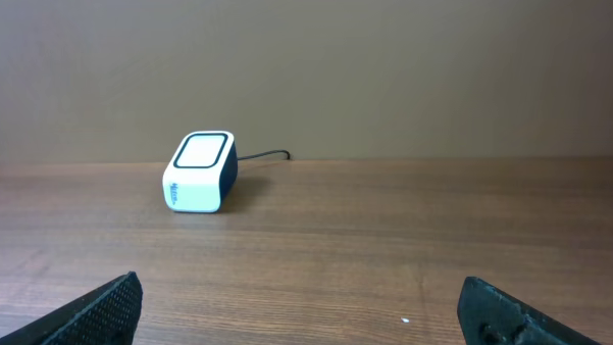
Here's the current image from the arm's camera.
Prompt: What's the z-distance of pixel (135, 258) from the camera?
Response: 0.401m

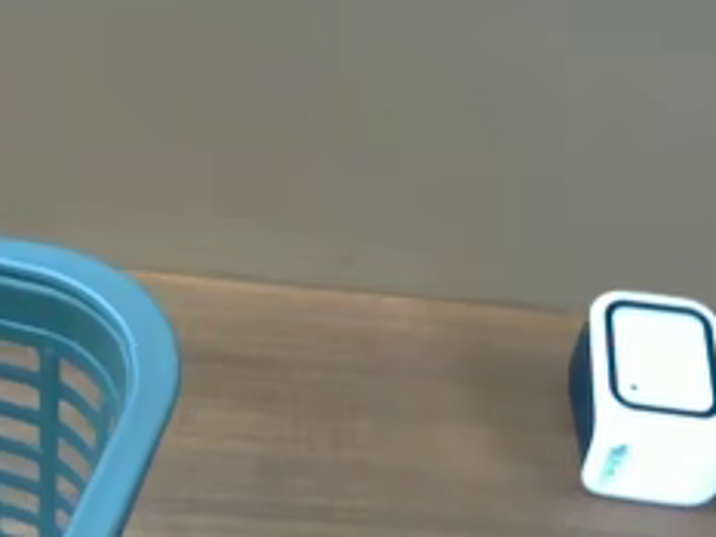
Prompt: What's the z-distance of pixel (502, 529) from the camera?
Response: 0.670m

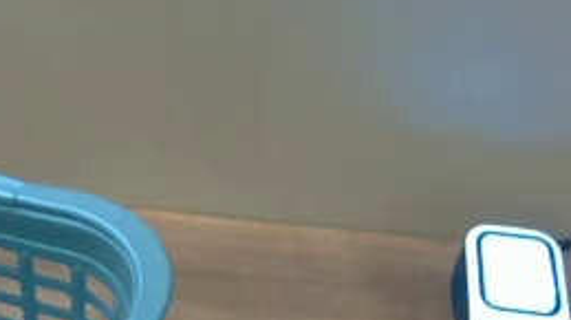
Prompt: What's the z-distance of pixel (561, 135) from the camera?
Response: 0.764m

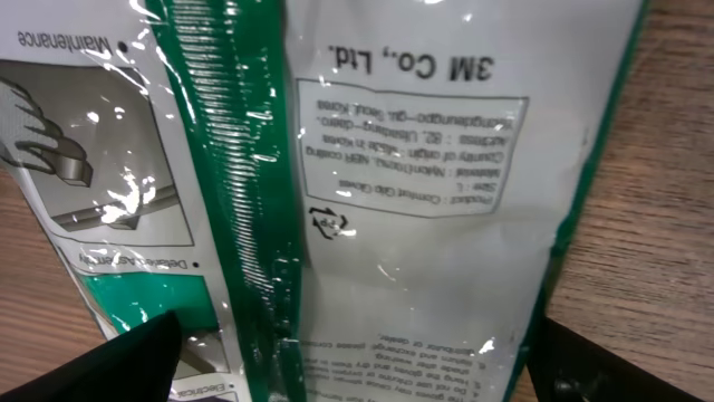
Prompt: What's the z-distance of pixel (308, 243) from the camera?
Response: 0.079m

